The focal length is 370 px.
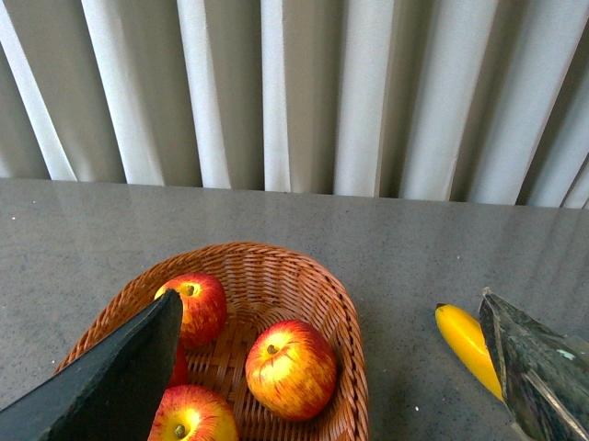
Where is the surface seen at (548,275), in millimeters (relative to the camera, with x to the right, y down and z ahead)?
(346, 66, 495)

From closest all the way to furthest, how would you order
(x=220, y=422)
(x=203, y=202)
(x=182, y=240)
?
(x=220, y=422) → (x=182, y=240) → (x=203, y=202)

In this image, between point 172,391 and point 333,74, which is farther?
point 333,74

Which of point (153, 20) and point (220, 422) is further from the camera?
point (153, 20)

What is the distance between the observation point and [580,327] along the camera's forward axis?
0.418 meters

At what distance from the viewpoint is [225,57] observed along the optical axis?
56.3cm

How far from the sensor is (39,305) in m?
0.435

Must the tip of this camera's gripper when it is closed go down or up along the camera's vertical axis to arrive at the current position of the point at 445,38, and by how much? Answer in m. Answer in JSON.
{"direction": "up", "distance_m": 0.289}

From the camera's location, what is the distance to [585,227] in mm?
604

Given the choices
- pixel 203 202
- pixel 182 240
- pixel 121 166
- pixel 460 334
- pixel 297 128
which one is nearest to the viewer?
pixel 460 334

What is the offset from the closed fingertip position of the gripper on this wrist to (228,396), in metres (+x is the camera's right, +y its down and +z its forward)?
(-0.066, 0.128, 0.219)

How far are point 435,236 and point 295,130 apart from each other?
28.1 cm

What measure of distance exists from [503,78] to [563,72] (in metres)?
0.075

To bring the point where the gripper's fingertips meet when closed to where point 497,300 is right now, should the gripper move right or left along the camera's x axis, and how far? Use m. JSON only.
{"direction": "right", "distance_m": 0.044}

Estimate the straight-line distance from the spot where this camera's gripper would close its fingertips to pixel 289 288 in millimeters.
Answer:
308

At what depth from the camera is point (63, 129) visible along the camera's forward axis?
63.5 centimetres

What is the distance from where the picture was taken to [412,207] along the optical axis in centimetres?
65.6

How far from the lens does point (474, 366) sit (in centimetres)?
34.7

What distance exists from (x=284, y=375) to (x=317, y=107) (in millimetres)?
455

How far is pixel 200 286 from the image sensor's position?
1.160ft

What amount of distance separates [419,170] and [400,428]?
0.441m

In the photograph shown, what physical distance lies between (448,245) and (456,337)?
20.9 centimetres

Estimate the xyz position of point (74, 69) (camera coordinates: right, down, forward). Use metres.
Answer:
(-0.363, -0.260, 0.601)

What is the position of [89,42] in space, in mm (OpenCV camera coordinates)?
(-332, -300, 592)

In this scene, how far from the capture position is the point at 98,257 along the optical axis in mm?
517

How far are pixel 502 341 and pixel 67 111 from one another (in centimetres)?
73.0

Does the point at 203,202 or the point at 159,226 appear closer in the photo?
the point at 159,226
